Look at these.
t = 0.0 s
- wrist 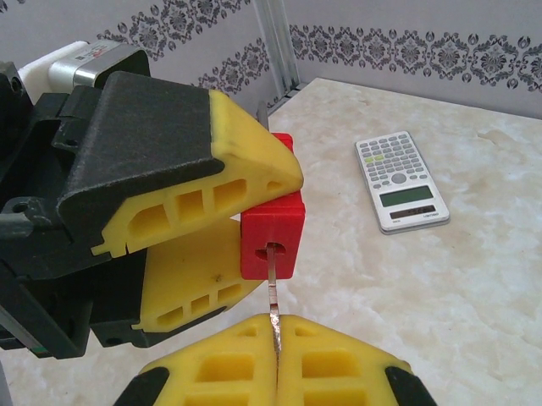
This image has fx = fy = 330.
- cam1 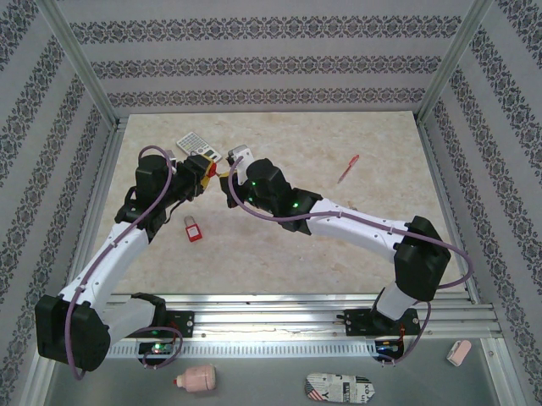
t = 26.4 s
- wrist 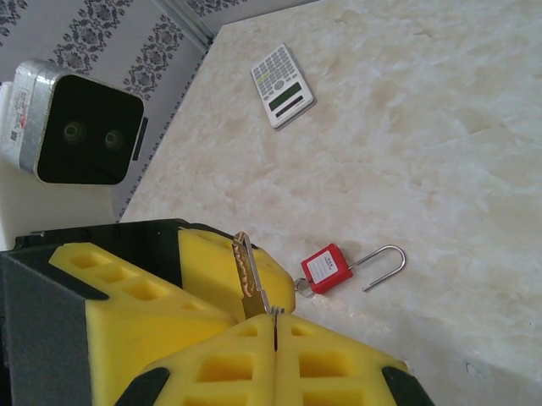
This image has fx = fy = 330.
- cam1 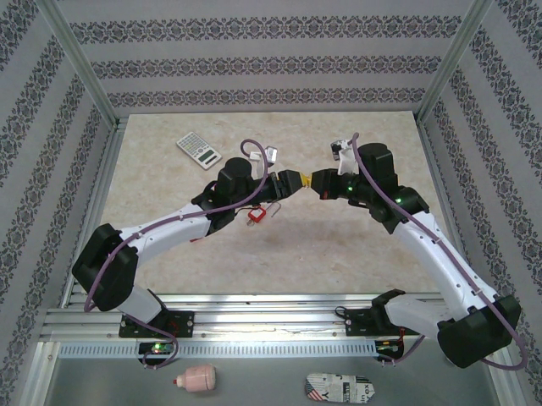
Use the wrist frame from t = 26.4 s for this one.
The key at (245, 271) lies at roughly 0.115 metres from the camera.
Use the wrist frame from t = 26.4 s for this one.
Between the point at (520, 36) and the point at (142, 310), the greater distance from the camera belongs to the point at (520, 36).
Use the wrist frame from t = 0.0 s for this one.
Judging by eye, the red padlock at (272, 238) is 0.113 metres from the camera.
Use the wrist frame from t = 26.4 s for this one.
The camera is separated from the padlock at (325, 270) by 0.364 metres.
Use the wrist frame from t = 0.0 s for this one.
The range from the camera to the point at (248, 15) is 0.627 metres.
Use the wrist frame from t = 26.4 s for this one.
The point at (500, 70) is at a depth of 0.358 metres.
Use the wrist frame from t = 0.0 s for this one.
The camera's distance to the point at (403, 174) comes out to 0.432 metres.
